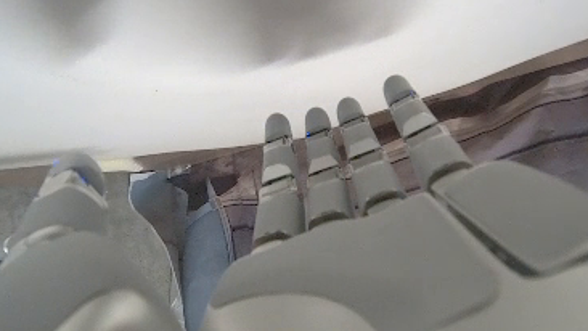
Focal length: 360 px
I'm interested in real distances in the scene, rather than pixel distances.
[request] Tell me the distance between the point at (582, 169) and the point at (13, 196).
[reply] 1012 millimetres.
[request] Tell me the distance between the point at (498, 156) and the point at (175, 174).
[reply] 856 millimetres.
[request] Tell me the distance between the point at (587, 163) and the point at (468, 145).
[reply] 144 millimetres.
